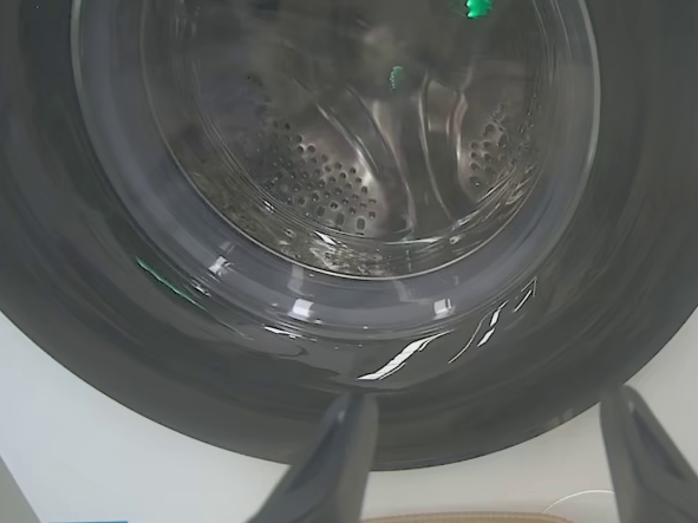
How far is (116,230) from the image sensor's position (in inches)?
16.13

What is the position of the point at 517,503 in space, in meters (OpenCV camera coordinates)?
(0.150, 0.222, 0.493)

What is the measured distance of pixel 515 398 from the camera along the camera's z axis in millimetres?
387

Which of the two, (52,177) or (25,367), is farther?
(25,367)

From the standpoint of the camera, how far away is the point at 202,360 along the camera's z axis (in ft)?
1.381

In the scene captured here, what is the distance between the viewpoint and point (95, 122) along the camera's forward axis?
397mm

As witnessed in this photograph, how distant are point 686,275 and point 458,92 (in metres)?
0.189

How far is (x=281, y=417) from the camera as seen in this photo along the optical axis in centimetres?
42.3

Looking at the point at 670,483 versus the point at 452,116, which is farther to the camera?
the point at 452,116

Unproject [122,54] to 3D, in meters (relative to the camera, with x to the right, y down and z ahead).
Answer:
(-0.123, -0.115, 0.386)

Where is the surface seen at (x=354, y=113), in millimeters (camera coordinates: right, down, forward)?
(7, -95, 408)

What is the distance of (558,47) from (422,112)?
0.323ft

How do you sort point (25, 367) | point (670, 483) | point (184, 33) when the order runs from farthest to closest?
point (25, 367)
point (184, 33)
point (670, 483)

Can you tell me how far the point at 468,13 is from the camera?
1.175ft

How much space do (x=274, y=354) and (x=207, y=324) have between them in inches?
1.86

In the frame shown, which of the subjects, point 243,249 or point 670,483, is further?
point 243,249

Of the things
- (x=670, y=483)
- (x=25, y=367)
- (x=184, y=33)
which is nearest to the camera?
(x=670, y=483)

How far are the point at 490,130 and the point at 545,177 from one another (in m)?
0.048

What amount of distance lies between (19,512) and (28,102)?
0.568 meters

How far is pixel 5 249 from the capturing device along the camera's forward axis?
39.8 centimetres

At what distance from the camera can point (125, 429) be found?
0.486 metres

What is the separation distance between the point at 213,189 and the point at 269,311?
91 millimetres

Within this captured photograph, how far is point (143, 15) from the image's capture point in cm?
37.9
